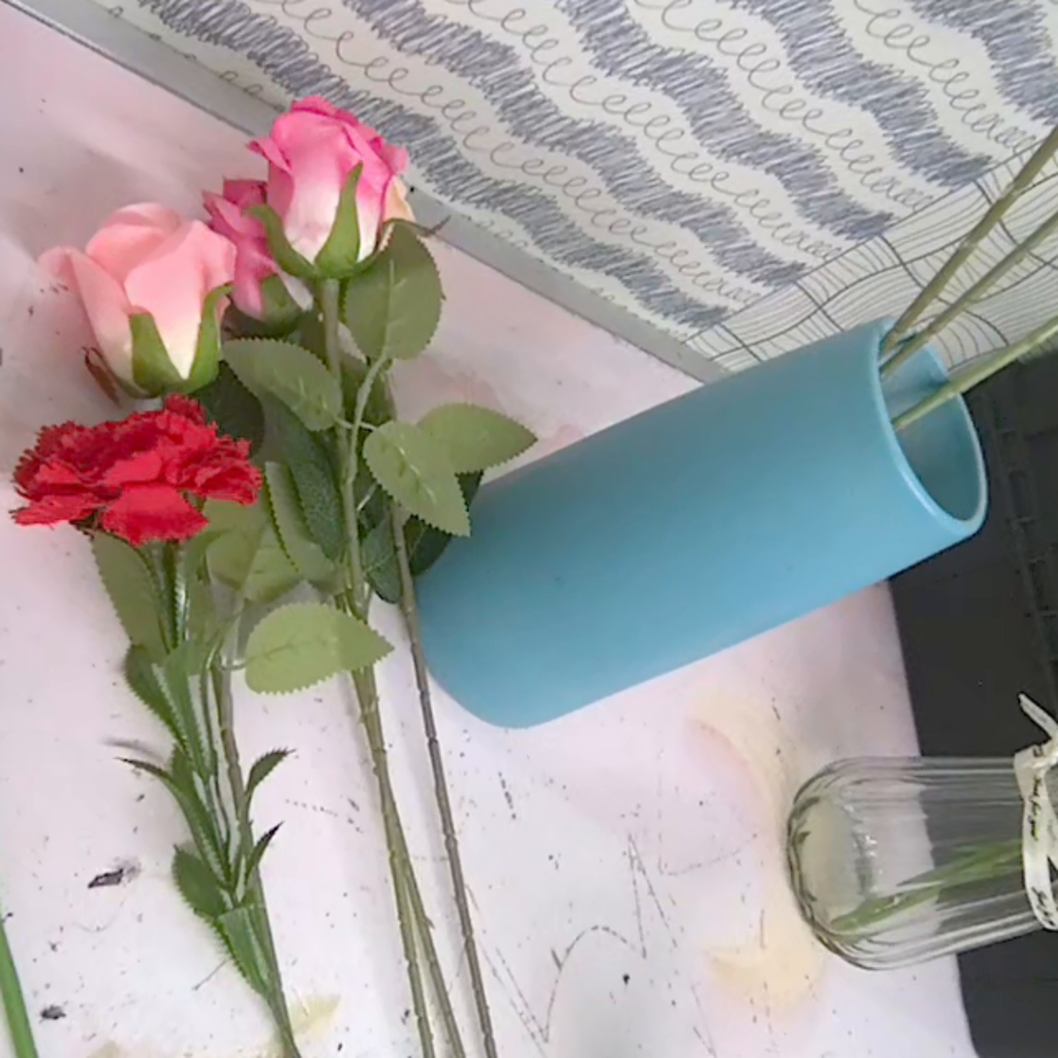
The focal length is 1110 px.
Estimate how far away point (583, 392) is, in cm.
60.2
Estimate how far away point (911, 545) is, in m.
0.34
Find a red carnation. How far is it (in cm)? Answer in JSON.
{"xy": [126, 479], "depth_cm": 32.7}
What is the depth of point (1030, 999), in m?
0.65
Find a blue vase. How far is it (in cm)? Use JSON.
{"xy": [710, 520], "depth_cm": 36.6}
